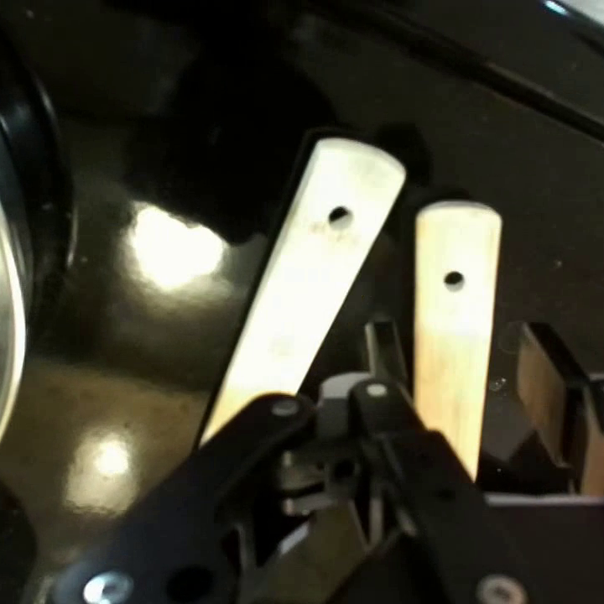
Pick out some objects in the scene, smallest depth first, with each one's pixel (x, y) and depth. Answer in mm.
wooden utensil handle: [348, 189], 169 mm
wooden utensil handle: [458, 242], 185 mm

